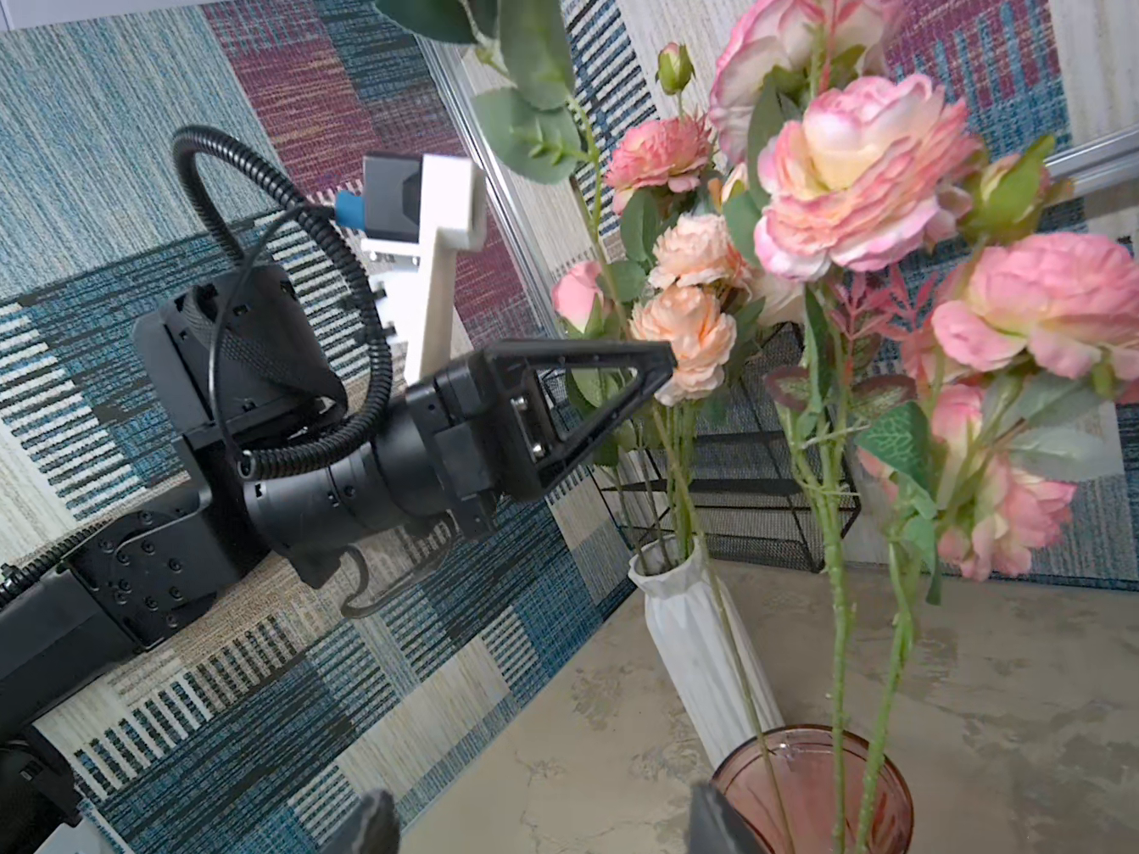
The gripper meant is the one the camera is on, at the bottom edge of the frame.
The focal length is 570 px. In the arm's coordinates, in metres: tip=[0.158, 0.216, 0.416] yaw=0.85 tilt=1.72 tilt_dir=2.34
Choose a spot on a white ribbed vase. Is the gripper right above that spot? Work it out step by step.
White ribbed vase: pixel (689, 636)
Spot straight below the gripper: below the image
Offset right in the image ≈ 0.047 m
Offset up in the image ≈ 0.363 m
Image right, in the arm's axes = (cos(yaw), sin(yaw)) = (cos(0.85), sin(0.85)) = (0.660, 0.751)
Image up, in the arm's axes = (-sin(yaw), cos(yaw)) = (-0.751, 0.660)
Move = offset right * image right + offset up * image up = 0.047 * (0.660, 0.751) + 0.363 * (-0.751, 0.660) = (-0.242, 0.275) m
New position = tip + move = (0.158, 0.216) + (-0.242, 0.275) = (-0.084, 0.491) m
Length of the move = sqrt((-0.242)^2 + 0.275^2) = 0.366 m
Lined up (within 0.02 m)? 0.366 >= 0.02, so no
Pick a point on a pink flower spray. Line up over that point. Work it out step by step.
Pink flower spray: pixel (867, 175)
Spot straight below the gripper: below the image
Offset right in the image ≈ 0.151 m
Offset up in the image ≈ 0.135 m
Image right, in the arm's axes = (cos(yaw), sin(yaw)) = (cos(0.85), sin(0.85)) = (0.660, 0.751)
Image up, in the arm's axes = (-sin(yaw), cos(yaw)) = (-0.751, 0.660)
Move = offset right * image right + offset up * image up = 0.151 * (0.660, 0.751) + 0.135 * (-0.751, 0.660) = (-0.002, 0.203) m
New position = tip + move = (0.158, 0.216) + (-0.002, 0.203) = (0.156, 0.419) m
Length of the move = sqrt((-0.002)^2 + 0.203^2) = 0.203 m
Lined up before the move (within 0.02 m)? 0.203 >= 0.02, so no
